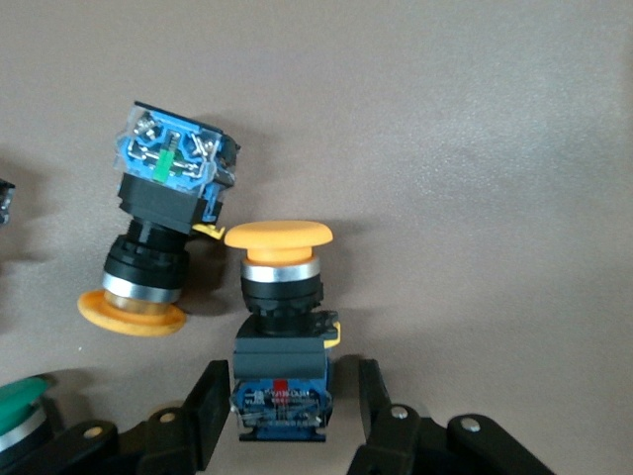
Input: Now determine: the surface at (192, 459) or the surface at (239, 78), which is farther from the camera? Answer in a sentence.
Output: It's the surface at (239, 78).
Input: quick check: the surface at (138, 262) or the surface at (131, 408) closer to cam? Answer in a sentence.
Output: It's the surface at (138, 262).
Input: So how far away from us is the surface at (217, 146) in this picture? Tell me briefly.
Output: Roughly 13.1cm from the viewpoint.
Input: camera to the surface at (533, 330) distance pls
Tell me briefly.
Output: 15.6cm from the camera.
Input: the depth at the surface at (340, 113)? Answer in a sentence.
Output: It's about 15.4cm away.
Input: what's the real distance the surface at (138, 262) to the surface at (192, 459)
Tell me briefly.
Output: About 7.0cm.
